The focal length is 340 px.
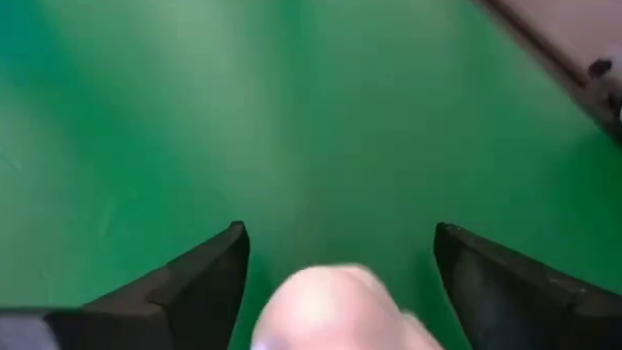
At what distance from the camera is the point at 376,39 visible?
0.176 meters

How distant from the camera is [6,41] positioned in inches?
7.16

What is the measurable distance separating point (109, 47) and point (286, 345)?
0.574ft

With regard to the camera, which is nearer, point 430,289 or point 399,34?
point 430,289

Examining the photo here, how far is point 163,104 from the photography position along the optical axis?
0.520 ft

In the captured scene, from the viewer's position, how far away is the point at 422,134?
14.8 centimetres

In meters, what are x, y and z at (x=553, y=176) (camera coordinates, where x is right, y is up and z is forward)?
(0.100, 0.000, 0.137)

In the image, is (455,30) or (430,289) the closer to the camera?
(430,289)

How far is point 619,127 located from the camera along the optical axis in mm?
135

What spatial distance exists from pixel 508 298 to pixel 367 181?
0.073 meters

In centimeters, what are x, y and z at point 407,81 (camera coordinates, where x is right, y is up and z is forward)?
(4.7, 4.5, 16.2)

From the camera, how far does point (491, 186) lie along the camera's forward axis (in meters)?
0.135

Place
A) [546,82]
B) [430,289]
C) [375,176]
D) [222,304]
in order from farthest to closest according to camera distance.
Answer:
1. [546,82]
2. [375,176]
3. [430,289]
4. [222,304]

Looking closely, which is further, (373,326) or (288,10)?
(288,10)

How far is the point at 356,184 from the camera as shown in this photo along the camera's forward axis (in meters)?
0.136

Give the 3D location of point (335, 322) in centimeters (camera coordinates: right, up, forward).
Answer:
(0.7, -4.0, 9.1)

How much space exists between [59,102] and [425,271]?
18.0 cm

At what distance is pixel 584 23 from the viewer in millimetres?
178

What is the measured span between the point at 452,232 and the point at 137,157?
0.418 ft

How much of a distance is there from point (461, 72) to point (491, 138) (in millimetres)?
40

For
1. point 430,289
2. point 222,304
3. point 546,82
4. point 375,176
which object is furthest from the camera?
point 546,82

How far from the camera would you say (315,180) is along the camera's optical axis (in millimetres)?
138

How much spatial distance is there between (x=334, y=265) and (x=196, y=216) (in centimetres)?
5.7
